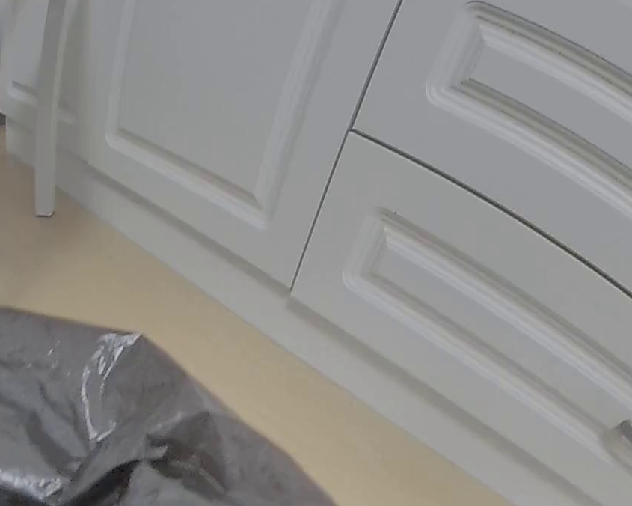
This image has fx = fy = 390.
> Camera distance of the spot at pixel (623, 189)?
About 9.6in.
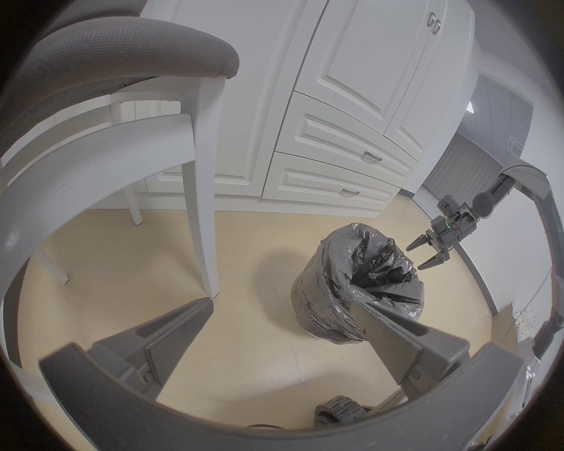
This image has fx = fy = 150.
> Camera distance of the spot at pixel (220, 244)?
About 18.0in.
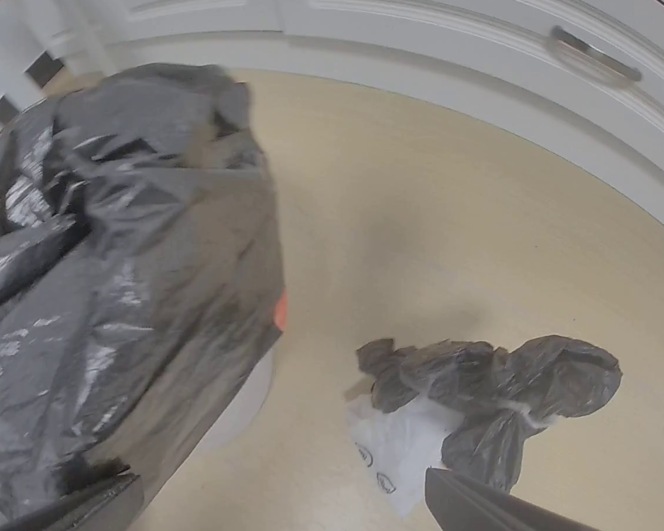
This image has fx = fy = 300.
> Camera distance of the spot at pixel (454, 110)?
About 16.8in.
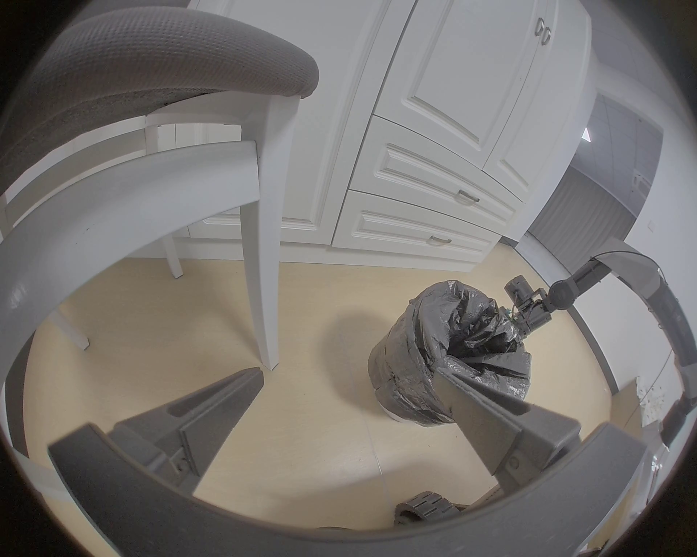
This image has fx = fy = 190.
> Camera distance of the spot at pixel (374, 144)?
About 14.4in.
